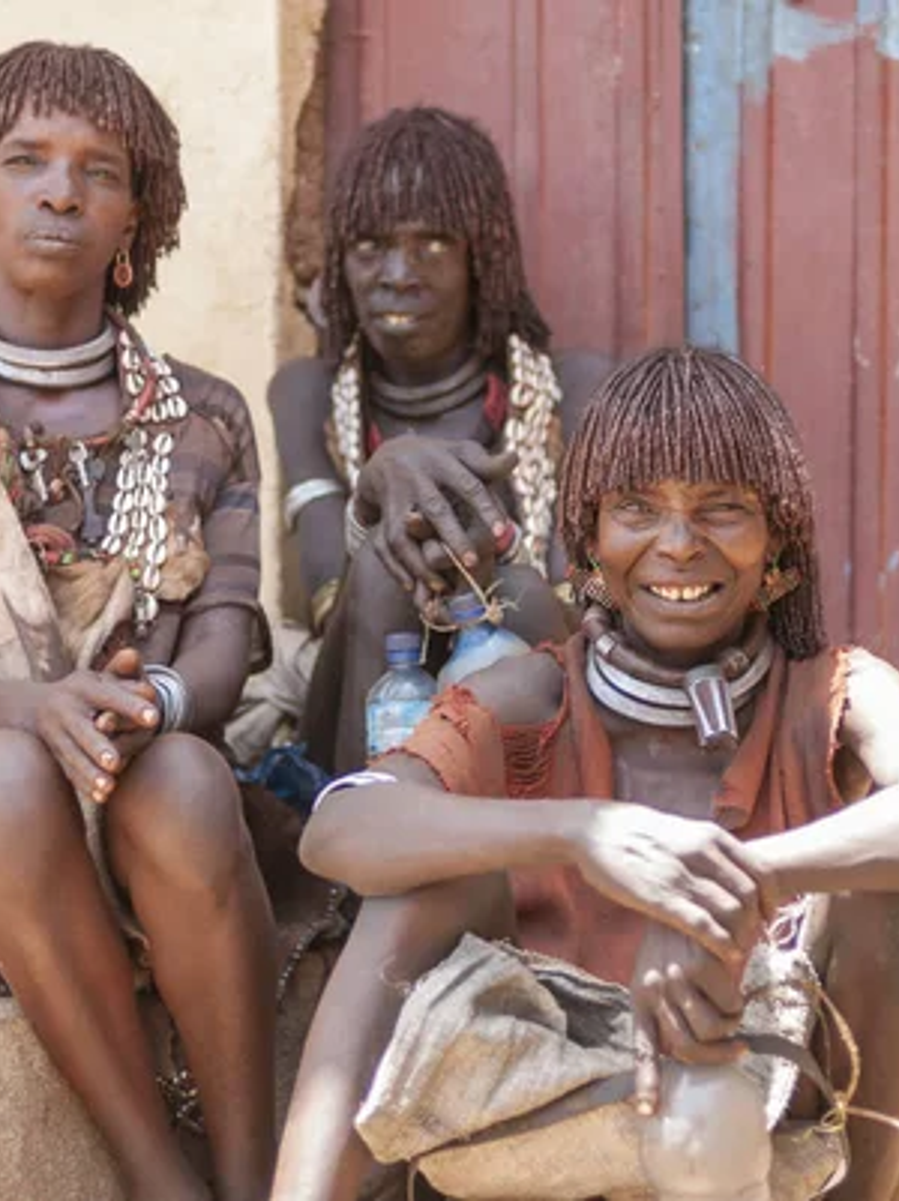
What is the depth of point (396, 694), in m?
4.055
